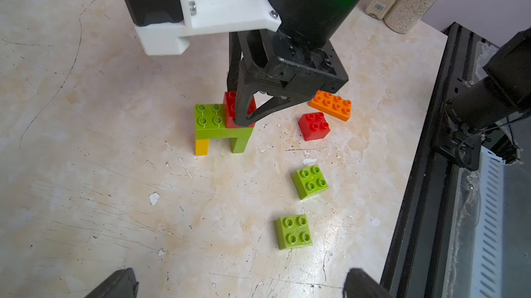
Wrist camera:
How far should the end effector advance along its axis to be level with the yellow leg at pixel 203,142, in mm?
Approx. 180 millimetres.
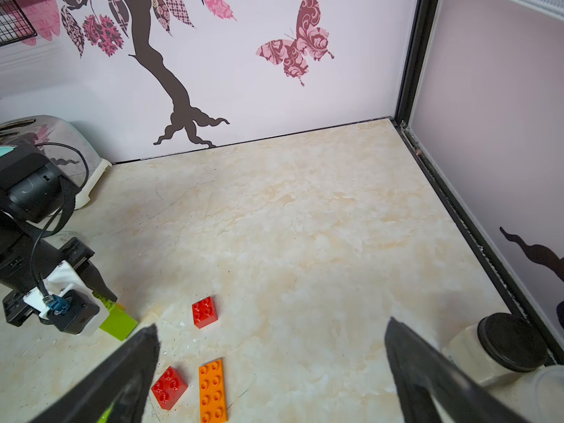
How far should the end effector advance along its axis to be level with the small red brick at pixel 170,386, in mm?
Approx. 114 millimetres.
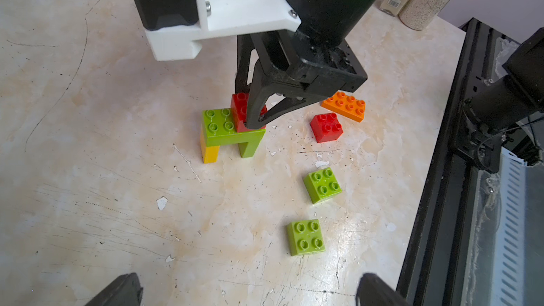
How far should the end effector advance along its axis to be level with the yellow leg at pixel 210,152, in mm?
Approx. 175 millimetres.
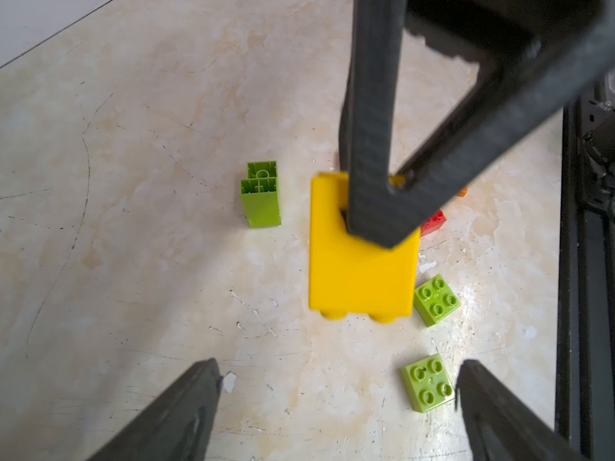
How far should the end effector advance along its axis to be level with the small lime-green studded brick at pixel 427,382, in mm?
Approx. 84 millimetres.
